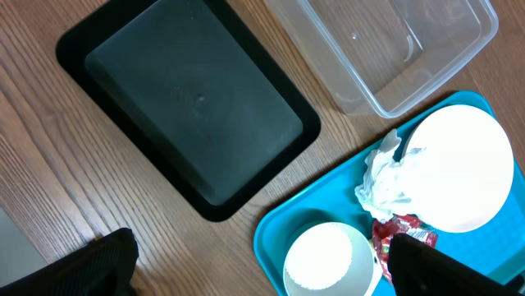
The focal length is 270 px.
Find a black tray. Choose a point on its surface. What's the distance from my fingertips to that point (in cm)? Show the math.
Where the fingertips would meet: pixel (261, 243), depth ~ 9.5 cm
Black tray: pixel (235, 135), depth ~ 35.3 cm
Ahead = object depth - fingertip depth = 35.3 - 9.5 = 25.8 cm
Right of the fingertips ~ -3.6 cm
Down from the fingertips ~ -5.2 cm
Straight-line distance = sqrt(ahead**2 + right**2 + down**2) = sqrt(25.8**2 + (-3.6)**2 + (-5.2)**2) = 26.6 cm
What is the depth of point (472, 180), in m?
0.407
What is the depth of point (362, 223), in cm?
38.5
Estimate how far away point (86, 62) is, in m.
0.322
